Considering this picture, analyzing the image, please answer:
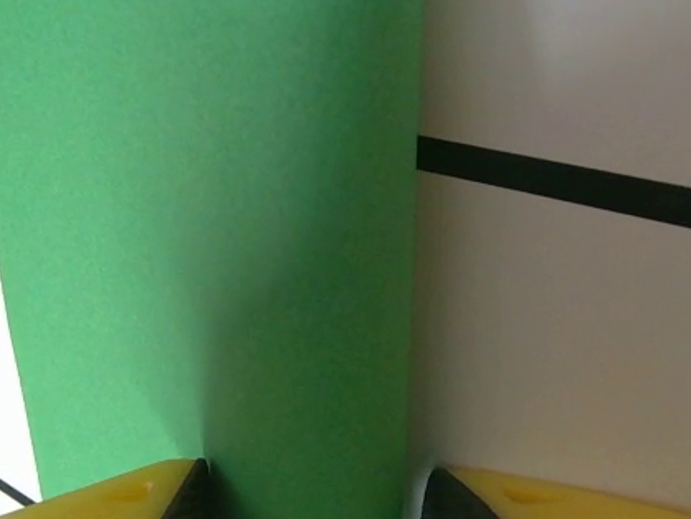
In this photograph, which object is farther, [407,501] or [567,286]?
[407,501]

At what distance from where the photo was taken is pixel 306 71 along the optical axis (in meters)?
0.069

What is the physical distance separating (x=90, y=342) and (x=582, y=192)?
85mm

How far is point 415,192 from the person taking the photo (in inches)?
2.86

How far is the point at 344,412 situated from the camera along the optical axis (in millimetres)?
82

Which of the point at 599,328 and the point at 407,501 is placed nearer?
the point at 599,328

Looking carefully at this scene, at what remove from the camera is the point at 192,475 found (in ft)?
0.283

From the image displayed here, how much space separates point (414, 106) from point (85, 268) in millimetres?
64

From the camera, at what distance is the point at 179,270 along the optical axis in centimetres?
9.1

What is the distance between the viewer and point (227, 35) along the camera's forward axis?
0.241 ft

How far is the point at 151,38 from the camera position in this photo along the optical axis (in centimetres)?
8.2

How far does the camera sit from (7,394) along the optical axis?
0.431ft

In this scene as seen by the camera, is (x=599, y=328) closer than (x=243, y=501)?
Yes

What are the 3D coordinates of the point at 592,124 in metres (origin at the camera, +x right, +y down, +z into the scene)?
(0.023, -0.012, 0.061)

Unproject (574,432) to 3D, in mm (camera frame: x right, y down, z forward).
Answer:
(25, 19, 72)

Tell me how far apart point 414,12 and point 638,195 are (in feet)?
0.095

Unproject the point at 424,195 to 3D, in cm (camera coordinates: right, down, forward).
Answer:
(0.9, -0.7, 7.2)

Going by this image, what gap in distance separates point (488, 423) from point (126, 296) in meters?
0.058

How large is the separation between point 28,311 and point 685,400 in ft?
0.350

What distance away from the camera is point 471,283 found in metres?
0.072

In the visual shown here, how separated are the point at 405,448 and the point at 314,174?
0.126ft
